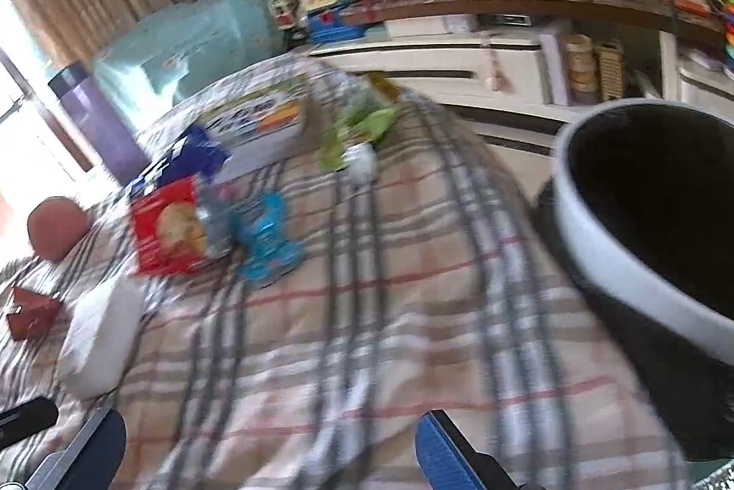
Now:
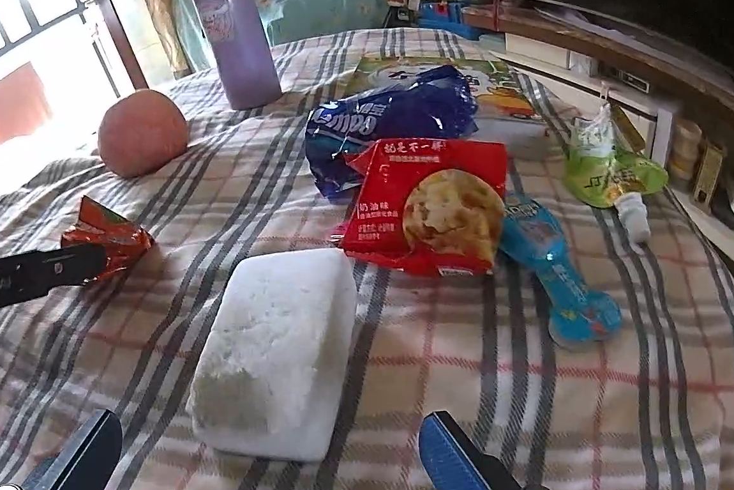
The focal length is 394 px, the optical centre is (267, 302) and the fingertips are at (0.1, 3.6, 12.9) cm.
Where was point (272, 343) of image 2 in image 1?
[84, 333]
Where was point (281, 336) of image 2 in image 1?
[88, 328]
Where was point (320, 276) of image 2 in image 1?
[109, 292]
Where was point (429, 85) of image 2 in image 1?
[180, 144]
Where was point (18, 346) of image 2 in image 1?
out of view
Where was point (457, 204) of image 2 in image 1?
[183, 223]
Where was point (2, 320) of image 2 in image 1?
out of view
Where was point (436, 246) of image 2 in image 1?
[177, 252]
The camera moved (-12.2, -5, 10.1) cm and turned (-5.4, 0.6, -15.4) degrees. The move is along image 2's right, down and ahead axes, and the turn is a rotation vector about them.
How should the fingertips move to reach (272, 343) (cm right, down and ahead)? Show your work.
Match in image 1: (84, 333)
Lens distortion: too large to triangulate
Depth ≈ 13.6 cm
Right of the camera = (x − centre x) × depth / focal length = (272 − 267) × 13.6 / 394 = 0.2 cm
Down from the camera = (y − centre y) × depth / focal length = (343 − 302) × 13.6 / 394 = 1.4 cm
Offset = (right, down, depth) − fingertips = (0.2, 1.4, 13.6) − (0.1, 3.6, 12.9) = (0.1, -2.2, 0.7) cm
Between the fingers? no
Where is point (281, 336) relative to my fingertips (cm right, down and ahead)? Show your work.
Match in image 1: (88, 328)
Lens distortion: too large to triangulate
Depth ≈ 13.7 cm
Right of the camera = (x − centre x) × depth / focal length = (281 − 267) × 13.7 / 394 = 0.5 cm
Down from the camera = (y − centre y) × depth / focal length = (336 − 302) × 13.7 / 394 = 1.2 cm
Offset = (right, down, depth) − fingertips = (0.5, 1.2, 13.7) − (0.1, 3.6, 12.9) = (0.4, -2.4, 0.8) cm
Between the fingers? no
